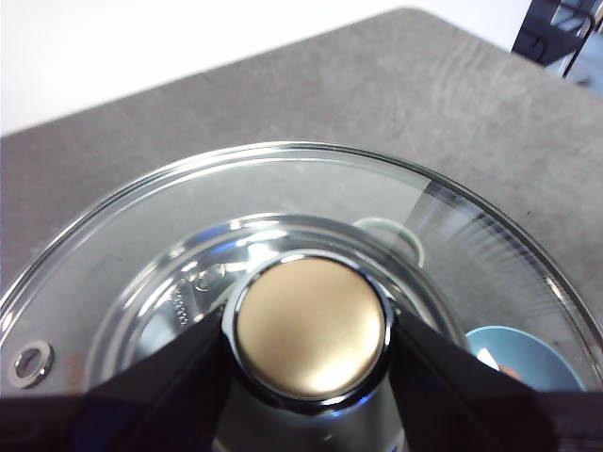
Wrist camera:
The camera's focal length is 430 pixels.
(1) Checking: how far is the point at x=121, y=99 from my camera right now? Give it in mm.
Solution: Looks like 669 millimeters.
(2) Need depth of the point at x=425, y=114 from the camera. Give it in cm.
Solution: Estimated at 69.1 centimeters.
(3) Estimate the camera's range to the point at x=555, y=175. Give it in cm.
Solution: 60.9 centimeters.
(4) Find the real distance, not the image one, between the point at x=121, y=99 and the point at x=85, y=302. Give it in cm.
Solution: Roughly 58.0 centimeters.
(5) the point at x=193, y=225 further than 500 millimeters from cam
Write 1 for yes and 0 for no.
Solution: 0
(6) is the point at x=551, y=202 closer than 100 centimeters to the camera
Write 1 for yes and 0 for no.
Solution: 1
